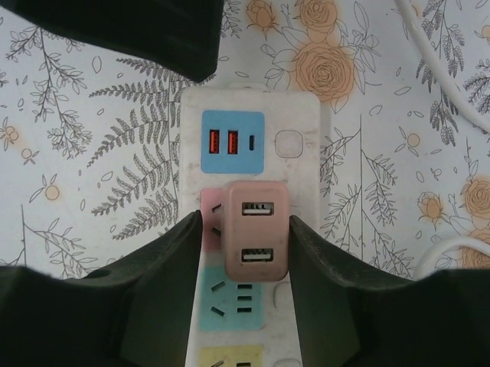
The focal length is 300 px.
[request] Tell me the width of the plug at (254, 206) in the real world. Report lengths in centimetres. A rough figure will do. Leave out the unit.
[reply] 3
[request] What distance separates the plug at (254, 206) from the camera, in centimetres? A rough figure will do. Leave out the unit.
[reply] 12
